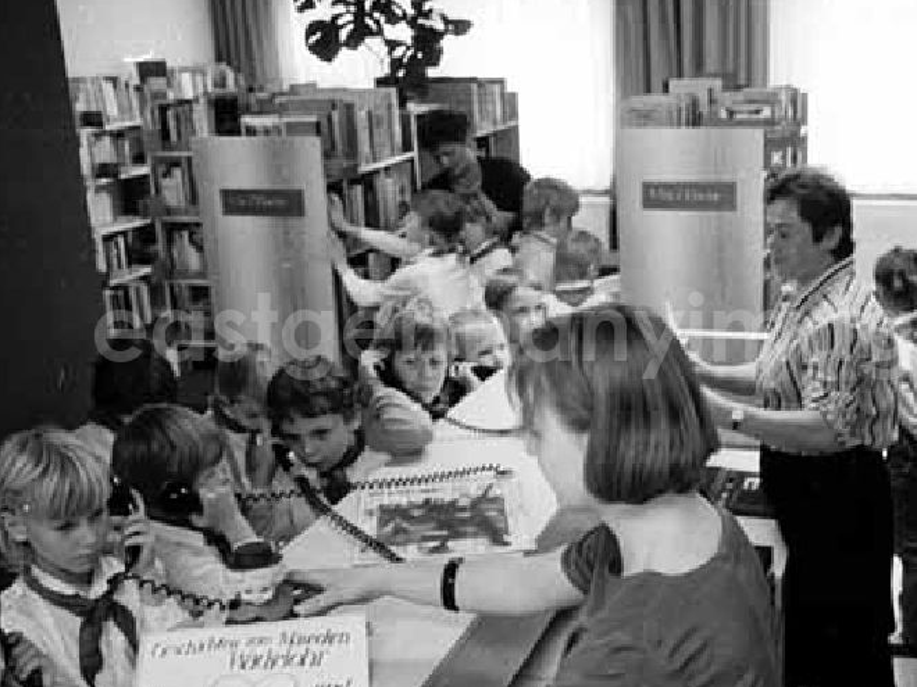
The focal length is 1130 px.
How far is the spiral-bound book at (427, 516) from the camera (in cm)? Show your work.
Endpoints: (354, 521), (522, 506)
Real span ~ 30.1 cm
Apparent span = sqrt((522 - 354)**2 + (521 - 506)**2) = 169 px
Depth = focal length * real span / apparent span = 1130 * 30.1 / 169 = 201.3 cm
